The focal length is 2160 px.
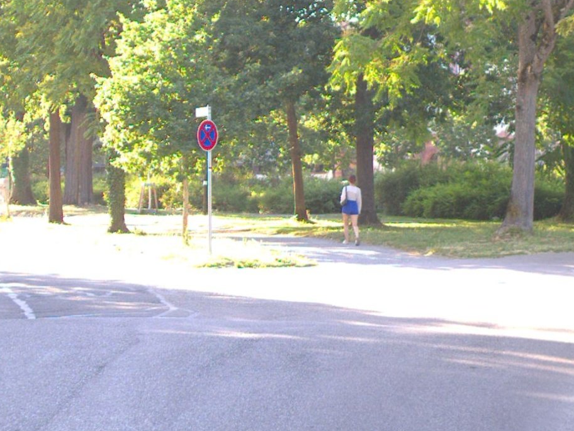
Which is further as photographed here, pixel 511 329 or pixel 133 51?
pixel 133 51

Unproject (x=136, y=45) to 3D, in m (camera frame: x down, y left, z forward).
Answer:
(-4.68, 4.17, 59.77)

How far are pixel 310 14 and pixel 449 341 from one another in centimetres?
3813

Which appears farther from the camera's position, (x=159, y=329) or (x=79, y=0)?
(x=79, y=0)

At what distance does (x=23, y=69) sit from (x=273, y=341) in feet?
152

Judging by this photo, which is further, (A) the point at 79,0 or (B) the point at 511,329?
(A) the point at 79,0

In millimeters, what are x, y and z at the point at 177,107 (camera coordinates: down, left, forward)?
(-2390, 2457, 48138)

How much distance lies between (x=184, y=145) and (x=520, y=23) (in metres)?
7.85

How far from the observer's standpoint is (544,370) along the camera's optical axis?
18.5 m

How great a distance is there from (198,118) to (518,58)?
8.90 meters

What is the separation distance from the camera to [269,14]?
59350 mm

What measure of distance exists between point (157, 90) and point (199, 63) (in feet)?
4.72

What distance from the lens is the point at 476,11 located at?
4830 cm

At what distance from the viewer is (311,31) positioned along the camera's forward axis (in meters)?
57.8

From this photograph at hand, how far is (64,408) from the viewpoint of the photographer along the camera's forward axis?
14463 mm

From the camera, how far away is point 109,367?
58.3ft

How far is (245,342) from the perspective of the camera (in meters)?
20.5

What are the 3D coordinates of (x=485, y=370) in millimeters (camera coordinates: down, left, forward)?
(1309, -1696, 18430)

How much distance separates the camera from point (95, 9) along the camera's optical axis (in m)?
59.7

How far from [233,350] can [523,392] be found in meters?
3.73

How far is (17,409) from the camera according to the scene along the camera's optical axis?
1455 centimetres
